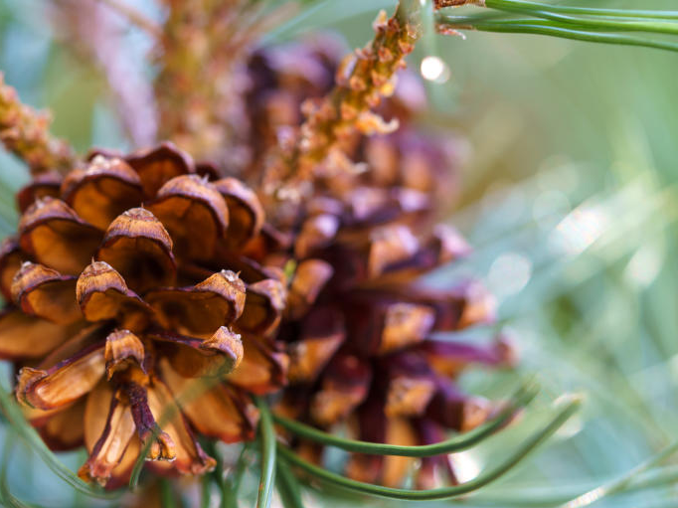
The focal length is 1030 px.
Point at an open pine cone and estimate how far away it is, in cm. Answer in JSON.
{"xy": [137, 311], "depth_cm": 17.5}
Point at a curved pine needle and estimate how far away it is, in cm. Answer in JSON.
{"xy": [446, 489], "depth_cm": 15.8}
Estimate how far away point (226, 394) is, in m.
0.18
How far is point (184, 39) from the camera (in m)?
0.23
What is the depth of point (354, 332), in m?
0.20
